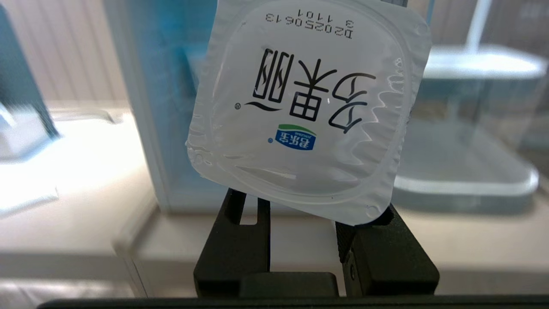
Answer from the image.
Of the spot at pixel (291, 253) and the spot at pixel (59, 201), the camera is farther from the spot at pixel (59, 201).
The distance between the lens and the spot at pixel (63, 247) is 51 cm.
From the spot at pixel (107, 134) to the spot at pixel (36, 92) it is 22 cm.
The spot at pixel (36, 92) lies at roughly 83 cm from the camera.
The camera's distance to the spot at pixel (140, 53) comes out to 44 cm.
